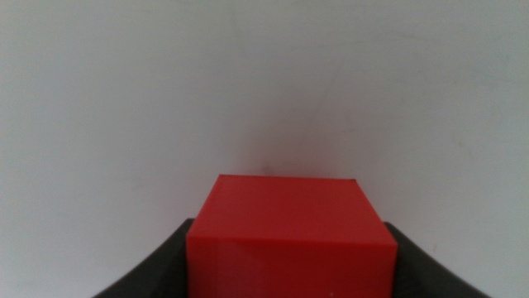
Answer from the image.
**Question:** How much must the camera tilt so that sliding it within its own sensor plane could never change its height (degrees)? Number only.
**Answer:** 12

